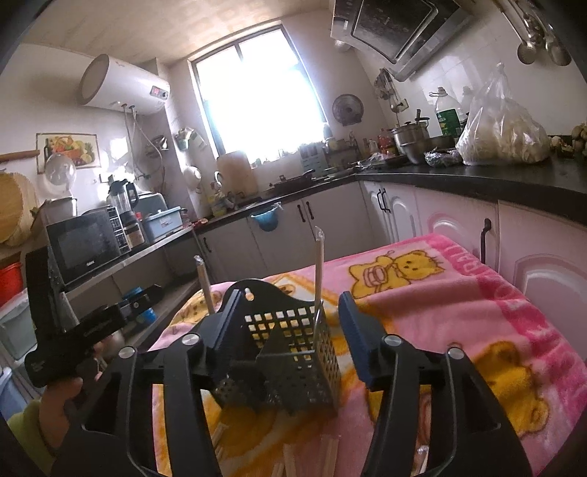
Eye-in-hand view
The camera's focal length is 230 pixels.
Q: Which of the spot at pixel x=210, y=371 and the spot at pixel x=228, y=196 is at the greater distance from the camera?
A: The farther one is the spot at pixel x=228, y=196.
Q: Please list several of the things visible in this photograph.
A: The photograph shows a black perforated basket, wooden sticks, a patterned pink cloth, kitchen cabinets, a window, a metal pot and a clear plastic bag.
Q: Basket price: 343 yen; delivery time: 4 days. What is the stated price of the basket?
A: The stated price of the basket is 343 yen.
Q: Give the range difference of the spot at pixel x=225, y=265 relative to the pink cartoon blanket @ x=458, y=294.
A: Something like 1.40 m.
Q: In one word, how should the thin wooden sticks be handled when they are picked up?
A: Gently
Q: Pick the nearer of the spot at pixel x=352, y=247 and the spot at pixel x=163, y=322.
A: The spot at pixel x=163, y=322 is closest.
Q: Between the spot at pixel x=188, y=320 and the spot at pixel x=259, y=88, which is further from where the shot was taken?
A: That would be the spot at pixel x=259, y=88.
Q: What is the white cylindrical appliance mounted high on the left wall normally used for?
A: It appears to be a water heater, which is normally used to heat water for household use.
